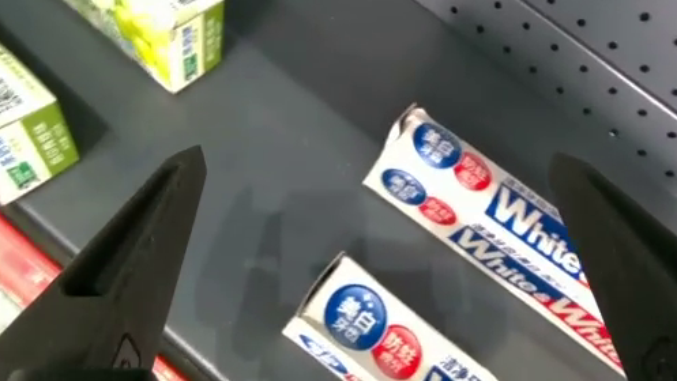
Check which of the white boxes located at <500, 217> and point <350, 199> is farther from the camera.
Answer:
point <350, 199>
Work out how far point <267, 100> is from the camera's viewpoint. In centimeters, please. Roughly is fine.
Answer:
approximately 27 centimeters
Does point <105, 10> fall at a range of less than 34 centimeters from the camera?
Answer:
yep
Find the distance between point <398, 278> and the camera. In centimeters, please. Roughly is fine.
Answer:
approximately 25 centimeters
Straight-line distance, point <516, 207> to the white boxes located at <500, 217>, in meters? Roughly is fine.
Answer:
approximately 0.01 meters
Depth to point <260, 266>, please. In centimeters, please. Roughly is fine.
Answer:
approximately 23 centimeters
